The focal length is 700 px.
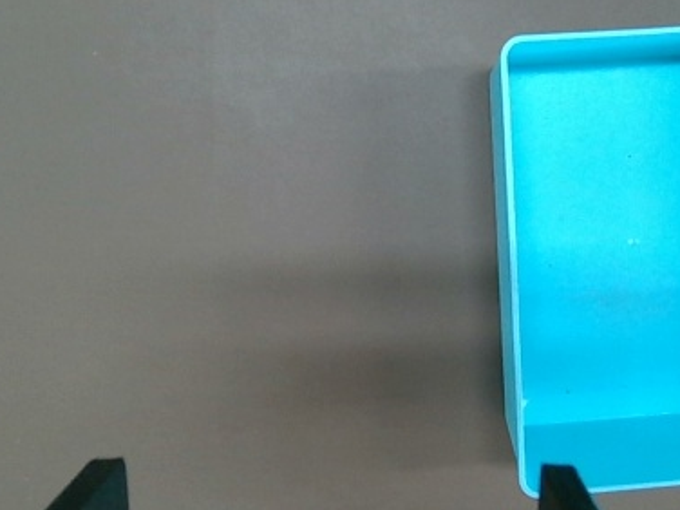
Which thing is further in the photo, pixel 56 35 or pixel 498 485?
pixel 498 485

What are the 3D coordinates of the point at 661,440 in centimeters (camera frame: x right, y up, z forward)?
(25.3, -14.6, 54.0)

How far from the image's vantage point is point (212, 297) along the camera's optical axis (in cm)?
58.1

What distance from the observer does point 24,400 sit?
23.76 inches

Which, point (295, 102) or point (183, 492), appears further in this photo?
point (183, 492)

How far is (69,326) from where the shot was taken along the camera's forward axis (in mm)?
591

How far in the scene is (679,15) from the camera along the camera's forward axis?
52.6cm

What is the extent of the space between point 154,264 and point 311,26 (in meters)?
0.229

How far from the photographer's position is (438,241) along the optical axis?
22.25 inches

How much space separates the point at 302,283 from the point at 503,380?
18.6cm

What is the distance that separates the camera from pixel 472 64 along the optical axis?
0.540m

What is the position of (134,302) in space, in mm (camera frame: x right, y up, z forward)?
(-167, -39, 585)

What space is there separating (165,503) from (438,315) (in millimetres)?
284

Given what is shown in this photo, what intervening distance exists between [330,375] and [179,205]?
0.185m

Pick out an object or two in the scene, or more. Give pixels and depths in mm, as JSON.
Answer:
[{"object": "box", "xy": [679, 254], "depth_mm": 557}]

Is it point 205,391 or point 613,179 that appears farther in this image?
point 205,391

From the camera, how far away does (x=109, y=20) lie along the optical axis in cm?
54.7

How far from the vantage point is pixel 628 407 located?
58.1cm
